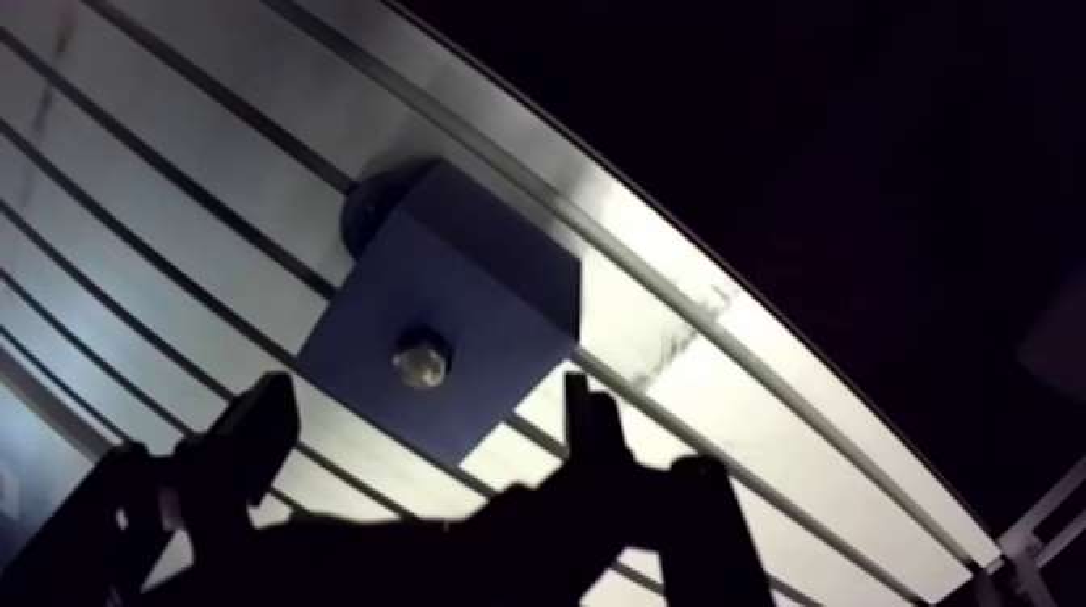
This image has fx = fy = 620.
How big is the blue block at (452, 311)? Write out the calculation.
Physical size ≈ 9.7 cm
Edges: (373, 421), (520, 218)
Size in pixels = √((520 - 373)² + (421 - 218)²) = 251 px
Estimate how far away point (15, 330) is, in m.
0.32
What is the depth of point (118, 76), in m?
0.23
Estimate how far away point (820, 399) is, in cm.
28.9
